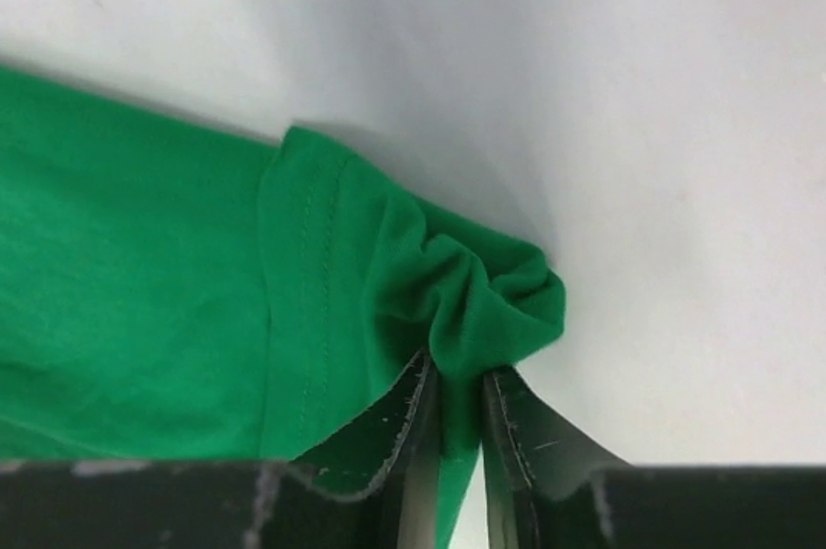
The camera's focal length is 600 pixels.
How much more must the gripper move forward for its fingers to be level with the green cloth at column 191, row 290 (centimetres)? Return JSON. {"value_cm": 2.8}
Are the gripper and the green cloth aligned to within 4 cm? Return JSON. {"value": false}
